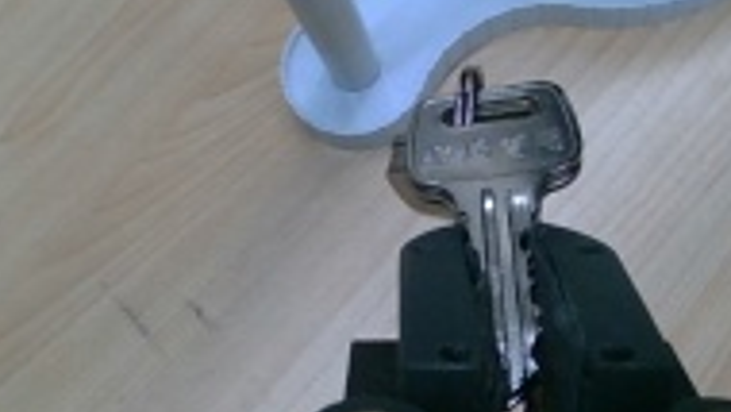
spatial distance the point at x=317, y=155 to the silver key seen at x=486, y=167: 20.9 centimetres
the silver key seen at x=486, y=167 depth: 12.8 centimetres
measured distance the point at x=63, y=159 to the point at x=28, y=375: 8.8 centimetres
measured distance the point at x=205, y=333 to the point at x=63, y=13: 15.6 centimetres
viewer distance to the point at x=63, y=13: 37.2 centimetres
